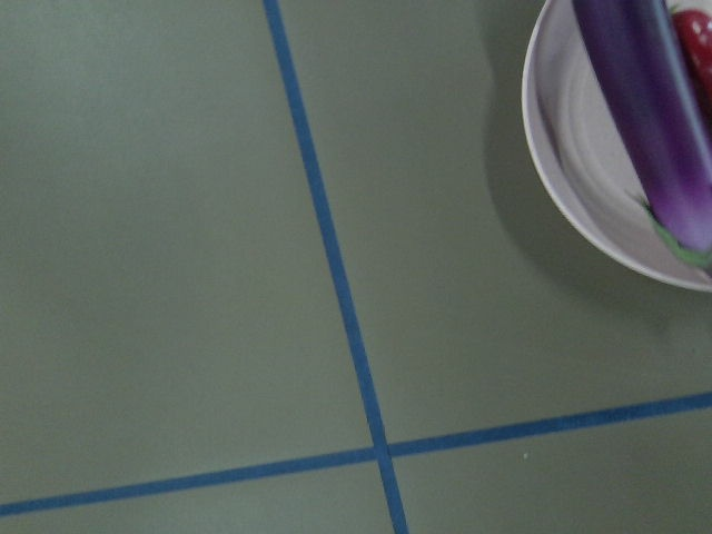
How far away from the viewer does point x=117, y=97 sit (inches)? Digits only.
14.5

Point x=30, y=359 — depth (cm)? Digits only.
39.1

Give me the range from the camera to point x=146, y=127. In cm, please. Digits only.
36.5

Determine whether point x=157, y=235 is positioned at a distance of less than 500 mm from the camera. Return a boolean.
true

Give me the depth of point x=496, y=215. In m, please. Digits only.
0.332

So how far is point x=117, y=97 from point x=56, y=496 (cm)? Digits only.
30.4

